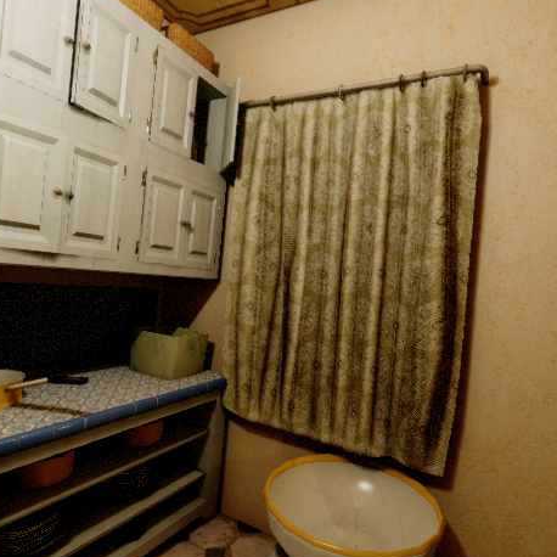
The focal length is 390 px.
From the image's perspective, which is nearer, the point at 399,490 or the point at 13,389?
the point at 13,389

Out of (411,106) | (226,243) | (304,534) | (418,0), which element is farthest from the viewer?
(226,243)

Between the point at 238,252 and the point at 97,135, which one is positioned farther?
the point at 238,252

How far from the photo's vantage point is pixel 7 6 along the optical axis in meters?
1.32

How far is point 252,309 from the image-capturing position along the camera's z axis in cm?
214

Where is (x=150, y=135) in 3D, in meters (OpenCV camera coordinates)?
(-0.59, -0.66, 1.83)

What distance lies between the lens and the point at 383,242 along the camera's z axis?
69.1 inches

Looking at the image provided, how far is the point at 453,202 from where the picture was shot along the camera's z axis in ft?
5.21

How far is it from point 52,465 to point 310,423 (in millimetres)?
1104

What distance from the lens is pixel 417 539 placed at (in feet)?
4.77

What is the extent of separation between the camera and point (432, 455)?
1.62 meters

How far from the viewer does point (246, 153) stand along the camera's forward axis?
2.18 meters

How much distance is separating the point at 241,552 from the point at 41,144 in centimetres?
204

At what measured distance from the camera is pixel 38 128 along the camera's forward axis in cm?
140

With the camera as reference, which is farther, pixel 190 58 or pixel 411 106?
pixel 190 58

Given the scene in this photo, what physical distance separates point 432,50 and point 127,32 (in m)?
1.36

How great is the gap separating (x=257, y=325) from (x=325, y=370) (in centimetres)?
45

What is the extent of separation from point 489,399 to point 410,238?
0.76 meters

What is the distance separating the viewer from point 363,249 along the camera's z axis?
185 centimetres

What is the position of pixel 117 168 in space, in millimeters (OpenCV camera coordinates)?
(-683, -468, 1693)

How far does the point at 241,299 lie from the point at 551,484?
160 centimetres

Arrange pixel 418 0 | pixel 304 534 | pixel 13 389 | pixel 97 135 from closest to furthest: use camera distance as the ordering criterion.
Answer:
pixel 304 534 < pixel 13 389 < pixel 97 135 < pixel 418 0

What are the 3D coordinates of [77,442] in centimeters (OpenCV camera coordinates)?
(-74, 61, 147)
